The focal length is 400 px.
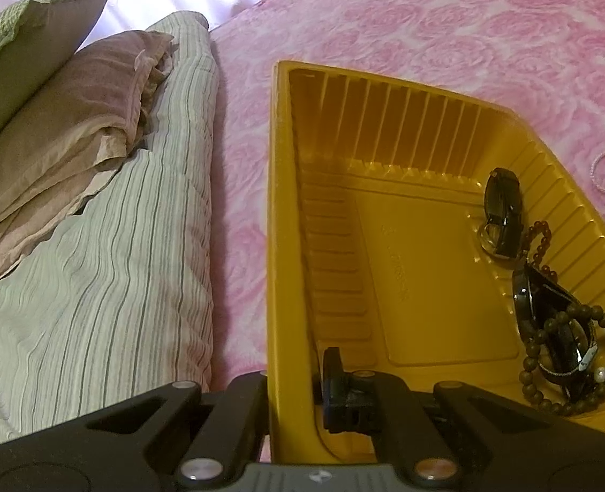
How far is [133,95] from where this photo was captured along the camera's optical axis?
508mm

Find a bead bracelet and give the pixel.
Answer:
[571, 347]

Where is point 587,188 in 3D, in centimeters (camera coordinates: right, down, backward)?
(22.2, -4.7, -25.3)

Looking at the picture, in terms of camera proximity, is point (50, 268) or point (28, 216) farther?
point (28, 216)

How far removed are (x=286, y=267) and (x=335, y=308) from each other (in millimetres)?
76

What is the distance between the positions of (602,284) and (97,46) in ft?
2.427

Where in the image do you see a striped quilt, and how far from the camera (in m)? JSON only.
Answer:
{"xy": [78, 293], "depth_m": 0.295}

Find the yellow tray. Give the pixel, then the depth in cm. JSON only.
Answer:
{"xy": [437, 143], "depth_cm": 29.1}

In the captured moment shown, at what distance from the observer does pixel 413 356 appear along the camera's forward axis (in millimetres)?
195

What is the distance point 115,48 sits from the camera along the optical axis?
56.5 cm

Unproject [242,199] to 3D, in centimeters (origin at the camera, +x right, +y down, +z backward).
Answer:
(-6.8, -5.3, -44.8)

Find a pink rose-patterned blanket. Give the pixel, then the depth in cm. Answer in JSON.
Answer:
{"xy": [517, 25], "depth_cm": 43.8}

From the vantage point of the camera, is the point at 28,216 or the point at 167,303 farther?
the point at 28,216

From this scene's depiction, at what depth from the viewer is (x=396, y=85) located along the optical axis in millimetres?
265

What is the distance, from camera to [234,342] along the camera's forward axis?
326 millimetres

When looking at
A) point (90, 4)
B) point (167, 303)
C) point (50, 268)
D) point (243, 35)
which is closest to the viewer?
point (167, 303)

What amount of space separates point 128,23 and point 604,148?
1869 millimetres

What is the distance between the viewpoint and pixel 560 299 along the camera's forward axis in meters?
0.185

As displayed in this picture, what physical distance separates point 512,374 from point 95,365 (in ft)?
0.848

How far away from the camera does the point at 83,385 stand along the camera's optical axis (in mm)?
224

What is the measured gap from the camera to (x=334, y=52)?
0.610 metres
